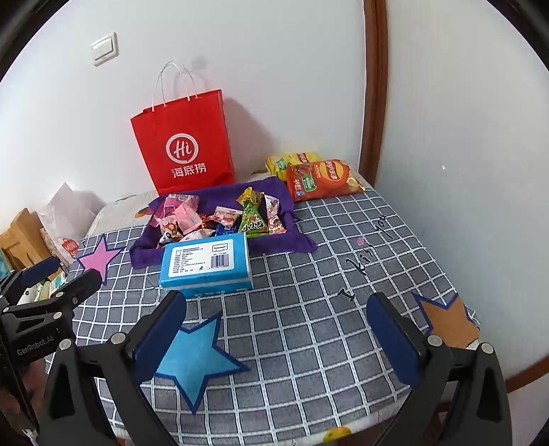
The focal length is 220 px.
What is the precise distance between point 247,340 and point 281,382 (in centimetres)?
8.2

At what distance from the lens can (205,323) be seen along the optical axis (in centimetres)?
31.2

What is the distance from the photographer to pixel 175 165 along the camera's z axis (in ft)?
1.680

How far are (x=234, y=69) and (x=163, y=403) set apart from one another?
73.7cm

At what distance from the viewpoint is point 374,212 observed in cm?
49.4

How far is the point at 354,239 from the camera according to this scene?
0.430 metres

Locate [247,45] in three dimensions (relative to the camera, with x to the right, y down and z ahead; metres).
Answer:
(-0.074, -0.481, 0.443)

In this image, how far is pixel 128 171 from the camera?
0.585 metres

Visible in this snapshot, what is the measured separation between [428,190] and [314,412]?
22.93 inches

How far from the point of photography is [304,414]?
20.0cm

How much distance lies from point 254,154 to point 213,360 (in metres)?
0.579

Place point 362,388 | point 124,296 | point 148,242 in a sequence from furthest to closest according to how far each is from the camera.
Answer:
point 148,242 > point 124,296 > point 362,388

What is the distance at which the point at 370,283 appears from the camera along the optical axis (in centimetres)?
34.7

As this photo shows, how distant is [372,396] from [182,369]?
0.275m

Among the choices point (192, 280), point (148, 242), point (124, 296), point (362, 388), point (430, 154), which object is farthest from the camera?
point (430, 154)

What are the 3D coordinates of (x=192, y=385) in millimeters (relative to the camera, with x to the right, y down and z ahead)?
(-118, 230, 231)

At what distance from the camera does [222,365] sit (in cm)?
25.7

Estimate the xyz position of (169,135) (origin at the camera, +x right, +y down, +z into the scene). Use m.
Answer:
(-0.254, -0.213, 0.453)

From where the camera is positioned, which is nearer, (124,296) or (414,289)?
(414,289)

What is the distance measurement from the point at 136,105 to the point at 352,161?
75.0 centimetres

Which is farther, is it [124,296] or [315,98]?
[315,98]

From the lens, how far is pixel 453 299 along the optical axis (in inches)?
11.34

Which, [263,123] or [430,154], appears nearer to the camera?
[430,154]
